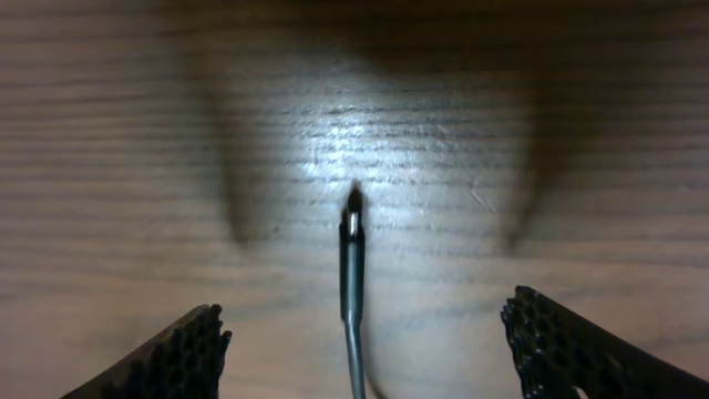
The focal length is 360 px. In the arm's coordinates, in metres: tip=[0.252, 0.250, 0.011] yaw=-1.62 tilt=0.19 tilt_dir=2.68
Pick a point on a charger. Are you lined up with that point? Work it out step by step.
Charger: at (353, 290)
Spot straight below the gripper: (355, 278)
Offset right in the picture: about -0.001 m
Offset up in the picture: about -0.005 m
Picture right, in the arm's axes = (cos(yaw), sin(yaw)) = (cos(-1.62), sin(-1.62)) = (-0.049, -0.999)
Picture up, in the arm's axes = (-sin(yaw), cos(yaw)) = (0.999, -0.049)
Move = offset right * picture right + offset up * picture up = -0.001 * (-0.049, -0.999) + (-0.005) * (0.999, -0.049) = (-0.005, 0.001) m
Goal = tip + move = (0.252, 0.250) + (-0.005, 0.001) = (0.247, 0.251) m
Distance to move = sqrt((-0.005)^2 + 0.001^2) = 0.005 m
Lined up (within 0.02 m)? 0.005 < 0.02, so yes
